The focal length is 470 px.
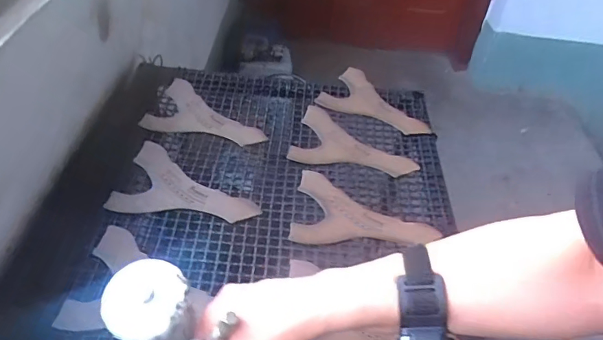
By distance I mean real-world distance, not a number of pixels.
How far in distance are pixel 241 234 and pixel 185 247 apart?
0.081 metres

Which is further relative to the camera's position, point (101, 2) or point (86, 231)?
point (101, 2)

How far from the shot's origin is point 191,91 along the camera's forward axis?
929 mm

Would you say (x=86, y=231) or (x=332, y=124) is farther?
(x=332, y=124)

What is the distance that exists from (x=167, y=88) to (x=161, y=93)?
0.058 ft

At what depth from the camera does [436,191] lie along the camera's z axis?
80.0 cm

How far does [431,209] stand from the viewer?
0.775 metres

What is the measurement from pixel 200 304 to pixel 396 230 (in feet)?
1.027

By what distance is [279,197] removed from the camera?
762 mm

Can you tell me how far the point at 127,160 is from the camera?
30.38 inches

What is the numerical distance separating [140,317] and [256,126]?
0.546 m

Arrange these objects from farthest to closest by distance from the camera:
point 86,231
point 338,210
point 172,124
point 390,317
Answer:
point 172,124
point 338,210
point 86,231
point 390,317

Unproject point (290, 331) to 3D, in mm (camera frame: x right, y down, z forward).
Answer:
(-8, 124, 365)

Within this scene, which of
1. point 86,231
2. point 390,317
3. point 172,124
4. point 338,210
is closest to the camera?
point 390,317

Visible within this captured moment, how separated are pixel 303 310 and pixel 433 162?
0.549 m

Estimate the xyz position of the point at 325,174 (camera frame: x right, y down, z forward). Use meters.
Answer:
(0.040, 0.008, 0.809)

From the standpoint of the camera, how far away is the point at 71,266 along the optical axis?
2.078 feet

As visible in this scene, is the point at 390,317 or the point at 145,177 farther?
the point at 145,177

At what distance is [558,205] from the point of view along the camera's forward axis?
2.288 m

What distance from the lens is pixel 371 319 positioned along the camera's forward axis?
0.366m

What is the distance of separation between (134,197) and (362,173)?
374 millimetres

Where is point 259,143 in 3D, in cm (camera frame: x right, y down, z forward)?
(-7.6, -4.8, 85.4)

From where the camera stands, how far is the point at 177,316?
37.4 cm
